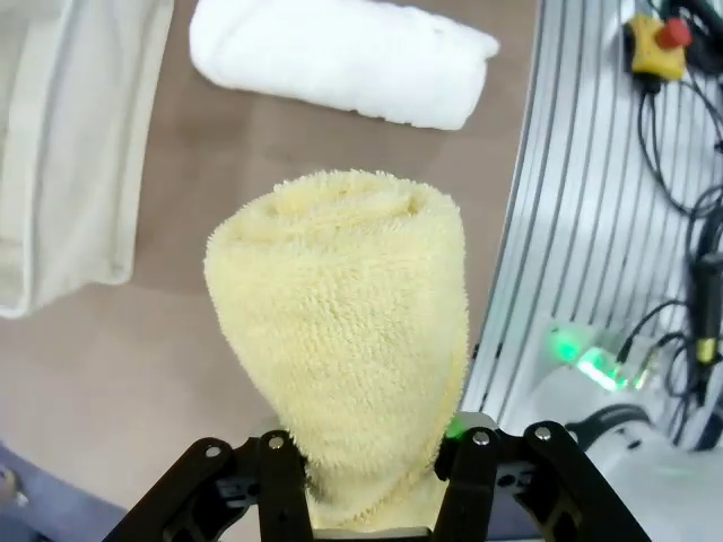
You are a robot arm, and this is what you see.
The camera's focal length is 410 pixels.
Out of the point at <419, 286> and the point at <26, 340>, the one further from the camera is the point at <26, 340>.
Given the point at <668, 229> and the point at <165, 521>, the farther one from the lens is the point at <668, 229>.
The segment joining the point at <66, 285> and the point at <73, 241> has a length of 3 centimetres.
The point at <419, 286> lies at a distance from the point at <364, 35> of about 22 centimetres.
The distance of the point at <165, 521> from the point at <26, 340> is about 47 centimetres.
